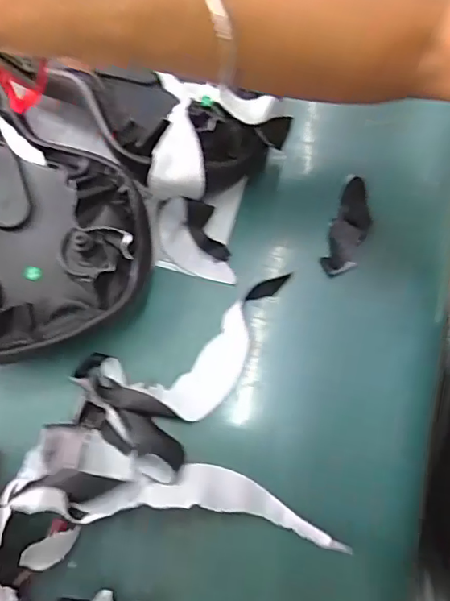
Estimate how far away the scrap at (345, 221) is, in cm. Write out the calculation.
Edge pixels: (363, 179), (329, 277)
Actual span ≈ 8.3 cm
Span in the image = sqrt((363 - 329)^2 + (277 - 179)^2) = 104 px
Focal length ≈ 520 px
Depth = focal length * actual span / span in the image = 520 * 8.3 / 104 = 41.5 cm
